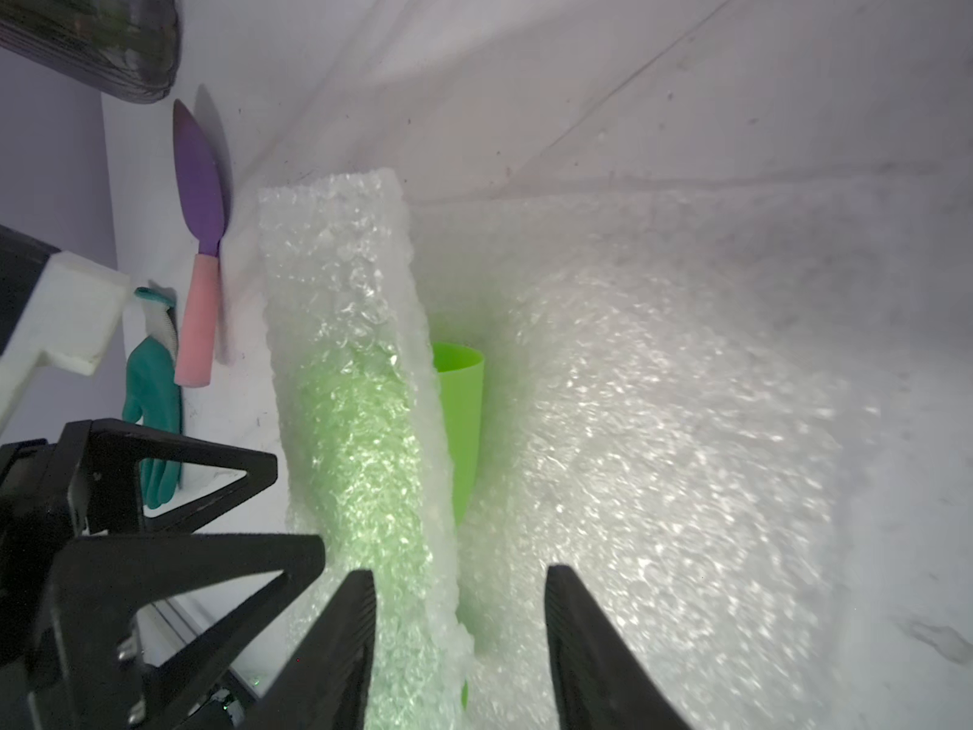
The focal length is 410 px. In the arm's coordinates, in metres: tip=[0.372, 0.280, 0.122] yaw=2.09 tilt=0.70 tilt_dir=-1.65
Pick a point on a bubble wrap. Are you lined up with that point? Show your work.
Bubble wrap: at (658, 475)
Where the gripper would land, going straight down: (593, 463)
Gap right in the picture ~ 0.026 m
Gap up in the picture ~ 0.000 m
Picture right, in the arm's axes = (cos(yaw), sin(yaw)) = (cos(2.09), sin(2.09)) = (-0.496, 0.868)
Picture up, in the arm's axes = (-sin(yaw), cos(yaw)) = (-0.868, -0.496)
Move = gap right * picture right + gap up * picture up = 0.026 * (-0.496, 0.868) + 0.000 * (-0.868, -0.496) = (-0.013, 0.023) m
New position = tip + move = (0.372, 0.280) + (-0.013, 0.023) = (0.359, 0.303) m
Length of the move = sqrt((-0.013)**2 + 0.023**2) = 0.026 m
Lined up (within 0.02 m)? 0.026 >= 0.02, so no
